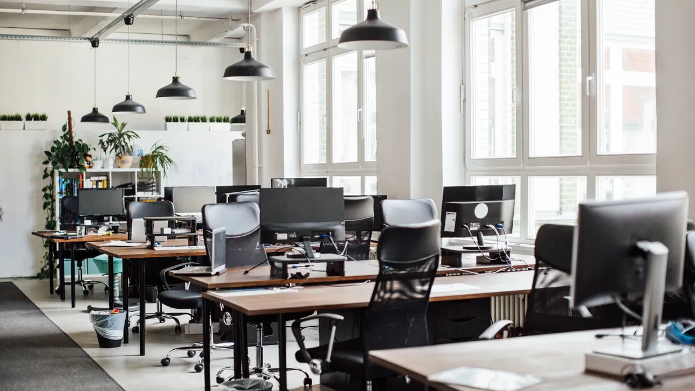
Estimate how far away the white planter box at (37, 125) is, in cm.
1123.4
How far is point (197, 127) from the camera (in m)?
12.031
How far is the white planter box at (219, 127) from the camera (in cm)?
1217.2
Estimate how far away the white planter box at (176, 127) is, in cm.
1189.8
